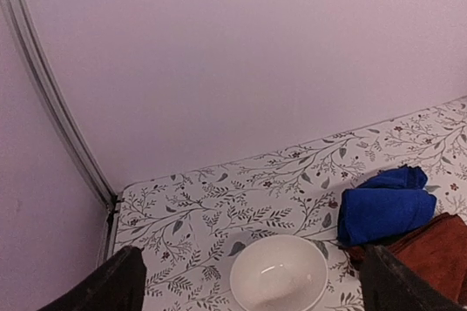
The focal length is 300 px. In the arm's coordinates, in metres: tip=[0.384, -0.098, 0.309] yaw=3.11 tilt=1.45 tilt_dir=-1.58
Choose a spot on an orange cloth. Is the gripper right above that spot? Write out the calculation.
Orange cloth: pixel (444, 251)
Spot straight below the gripper: below the picture
Error right in the picture ≈ 0.214 m
Error up in the picture ≈ 0.107 m
Picture right, in the arm's axes = (cos(yaw), sin(yaw)) = (cos(3.11), sin(3.11)) = (-1.000, 0.032)
Picture up, in the arm's axes = (-sin(yaw), cos(yaw)) = (-0.032, -1.000)
Move = error right × picture right + error up × picture up = 0.214 × (-1.000, 0.032) + 0.107 × (-0.032, -1.000) = (-0.217, -0.100) m
Target = tip + move = (0.384, -0.098) + (-0.217, -0.100) = (0.167, -0.198) m
Distance to move = √((-0.217)² + (-0.100)²) = 0.239 m
Lined up (within 0.02 m)? 0.239 ≥ 0.02, so no
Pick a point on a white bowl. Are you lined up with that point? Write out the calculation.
White bowl: pixel (278, 279)
Spot straight below the gripper: below the picture
Error right in the picture ≈ -0.005 m
Error up in the picture ≈ 0.132 m
Picture right, in the arm's axes = (cos(yaw), sin(yaw)) = (cos(3.11), sin(3.11)) = (-1.000, 0.032)
Picture up, in the arm's axes = (-sin(yaw), cos(yaw)) = (-0.032, -1.000)
Move = error right × picture right + error up × picture up = -0.005 × (-1.000, 0.032) + 0.132 × (-0.032, -1.000) = (0.001, -0.132) m
Target = tip + move = (0.384, -0.098) + (0.001, -0.132) = (0.385, -0.230) m
Distance to move = √(0.001² + (-0.132)²) = 0.132 m
Lined up (within 0.02 m)? 0.132 ≥ 0.02, so no
